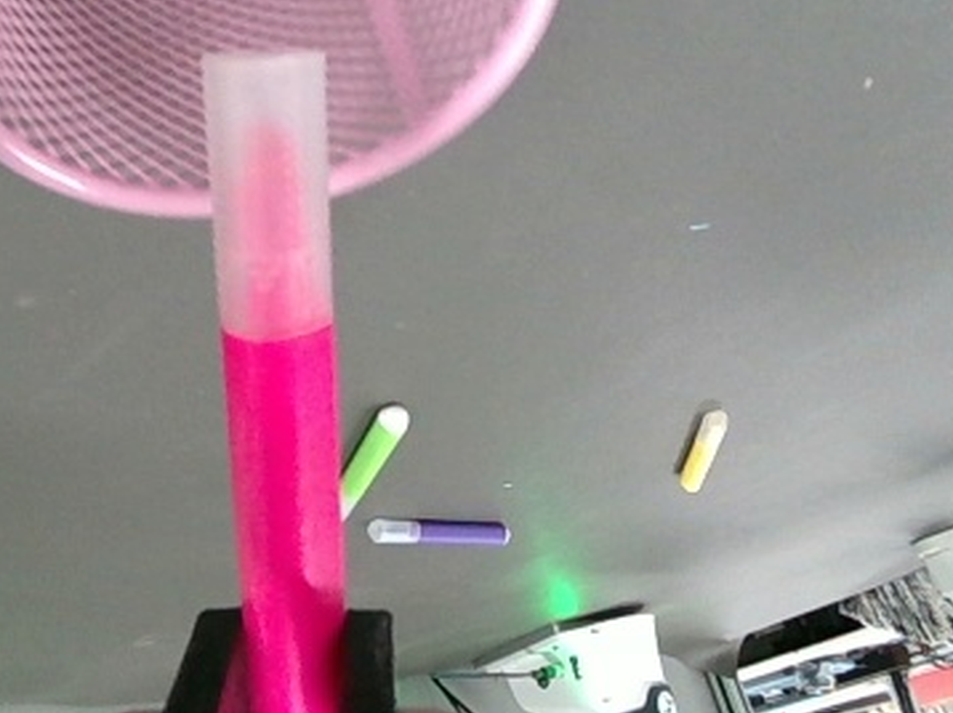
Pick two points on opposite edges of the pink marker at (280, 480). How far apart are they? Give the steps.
Real span ≈ 1.4 cm
Opposite edges: (232, 483), (339, 478)
Span in pixels = sqrt((339 - 232)^2 + (483 - 478)^2) = 107 px
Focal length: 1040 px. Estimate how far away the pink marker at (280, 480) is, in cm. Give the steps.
Distance = focal length * real span / span in pixels = 1040 * 1.4 / 107 = 13.6 cm
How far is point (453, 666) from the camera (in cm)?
129.8
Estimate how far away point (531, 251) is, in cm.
41.2
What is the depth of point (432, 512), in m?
0.69
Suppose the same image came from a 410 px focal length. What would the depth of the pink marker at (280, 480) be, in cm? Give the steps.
Distance = focal length * real span / span in pixels = 410 * 1.4 / 107 = 5.4 cm
